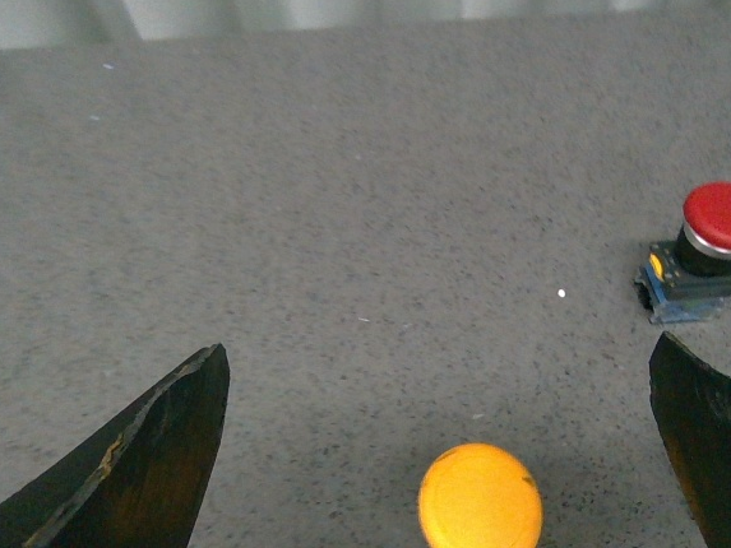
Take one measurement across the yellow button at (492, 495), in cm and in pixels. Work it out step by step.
Real span ≈ 3.7 cm
Edges: (420, 495), (539, 495)
Span in pixels = 539 − 420 = 119 px
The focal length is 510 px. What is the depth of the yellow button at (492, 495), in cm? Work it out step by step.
Depth = focal length × real span ÷ span in pixels = 510 × 3.7 ÷ 119 = 15.9 cm
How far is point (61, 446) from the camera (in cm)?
25.3
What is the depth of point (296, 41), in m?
0.495
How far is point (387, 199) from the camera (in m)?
0.347
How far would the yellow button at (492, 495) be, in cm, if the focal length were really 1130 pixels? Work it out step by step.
Depth = focal length × real span ÷ span in pixels = 1130 × 3.7 ÷ 119 = 35.1 cm
